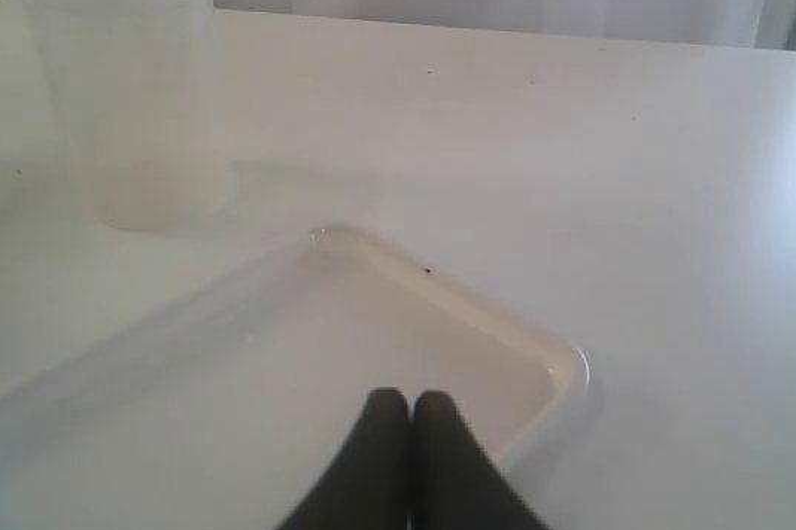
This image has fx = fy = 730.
Q1. Would the hand remain short of the white tray at pixel (94, 497) following a 200 millimetres forward move along its axis?
A1. no

Q2. Would the hand remain short of the frosted plastic cup at pixel (121, 11) following a 500 millimetres forward move along its axis?
A2. no

Q3. To point the jaws dead-on at the white tray at pixel (94, 497), how much should they move horizontally and vertically in the gripper's own frame? No need to be exact.
A3. 110 millimetres to the left and 95 millimetres down

